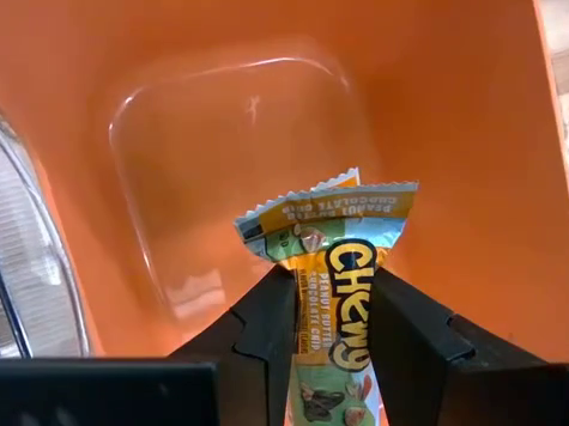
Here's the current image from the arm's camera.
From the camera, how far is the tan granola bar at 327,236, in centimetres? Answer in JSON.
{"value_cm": 9.5}
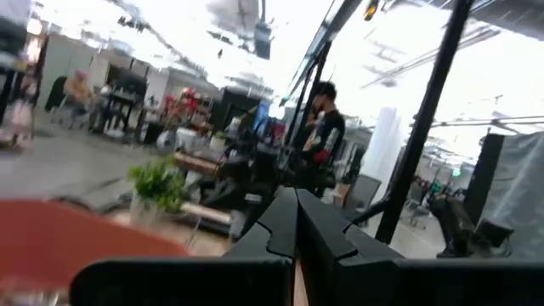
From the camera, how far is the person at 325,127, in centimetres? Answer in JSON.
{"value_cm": 237.9}
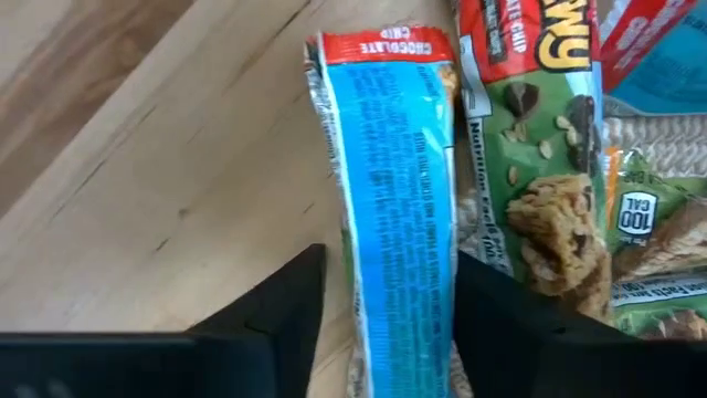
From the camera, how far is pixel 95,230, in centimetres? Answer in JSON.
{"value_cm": 9.5}
